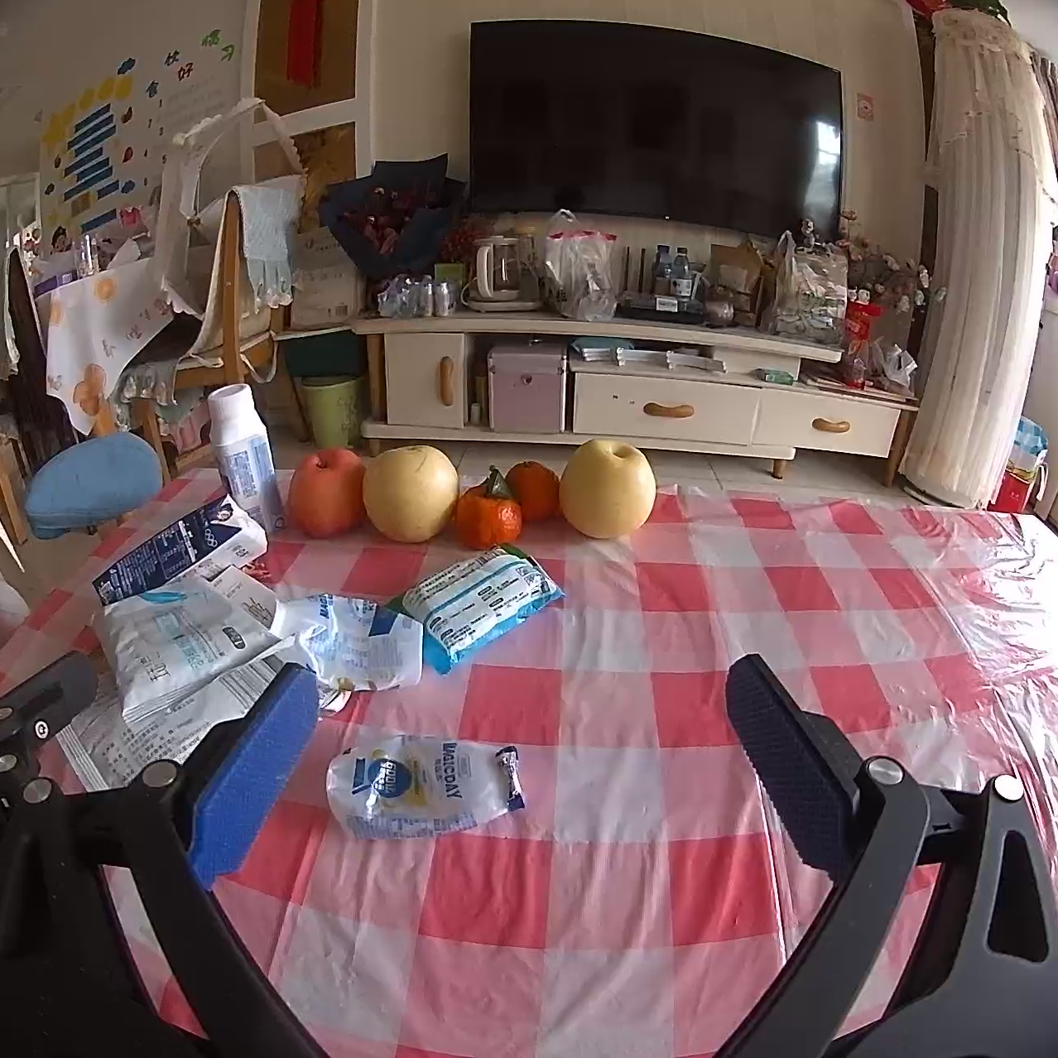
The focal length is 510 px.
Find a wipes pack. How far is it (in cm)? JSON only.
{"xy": [401, 786], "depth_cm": 21.9}
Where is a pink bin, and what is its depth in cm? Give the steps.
Position in the image: (526, 372)
Endpoints: (527, 342), (527, 431)
Apparent size = 431 - 342 = 89 px
Real size: about 25.6 cm
Depth = focal length * real size / apparent size = 510 * 25.6 / 89 = 146.7 cm
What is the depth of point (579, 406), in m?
1.416
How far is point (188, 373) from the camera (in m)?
1.215
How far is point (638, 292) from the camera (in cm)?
138.2
